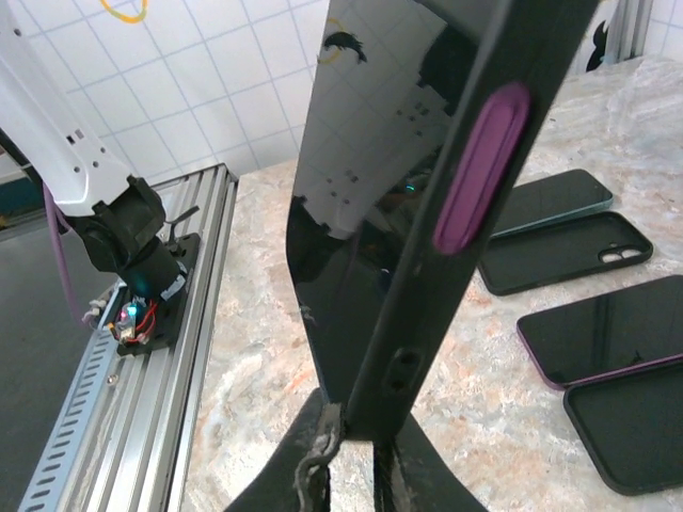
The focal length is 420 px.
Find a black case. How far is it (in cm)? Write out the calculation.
Pixel: (562, 251)
Edge pixels: (480, 271), (640, 233)
Size in pixels = √((640 - 480)² + (271 - 233)²) = 164 px
Actual size ≈ 15.1 cm
Depth = focal length · actual size / size in pixels = 420 · 15.1 / 164 = 38.7 cm
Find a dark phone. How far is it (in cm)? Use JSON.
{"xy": [626, 330], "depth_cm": 32.2}
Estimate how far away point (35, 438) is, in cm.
41.1
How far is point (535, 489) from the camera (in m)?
0.268
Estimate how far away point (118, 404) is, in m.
0.414
